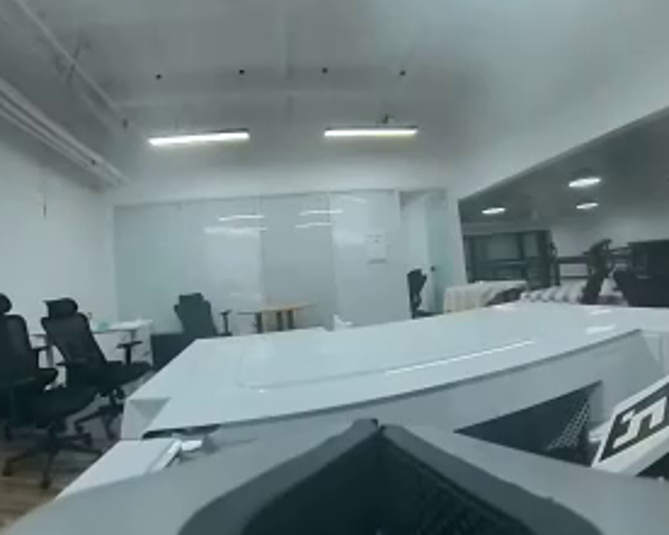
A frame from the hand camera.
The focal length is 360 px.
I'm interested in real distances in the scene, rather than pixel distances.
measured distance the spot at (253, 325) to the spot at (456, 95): 5.10m
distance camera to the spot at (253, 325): 5.58m
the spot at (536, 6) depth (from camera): 3.23m
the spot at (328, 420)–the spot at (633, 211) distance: 7.92m
